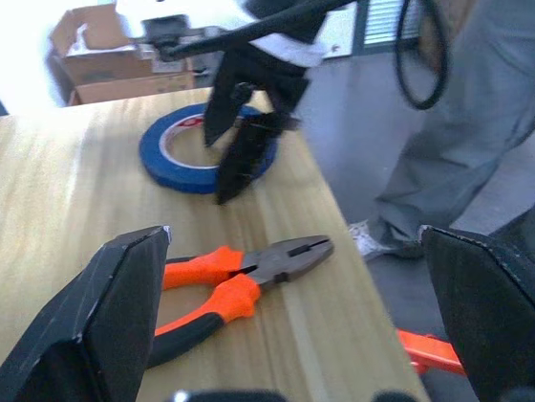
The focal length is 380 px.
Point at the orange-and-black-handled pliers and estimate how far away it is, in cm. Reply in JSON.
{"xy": [241, 276], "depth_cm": 21.0}
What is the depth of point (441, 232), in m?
0.095
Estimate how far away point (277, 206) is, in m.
0.270
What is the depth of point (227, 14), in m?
0.206
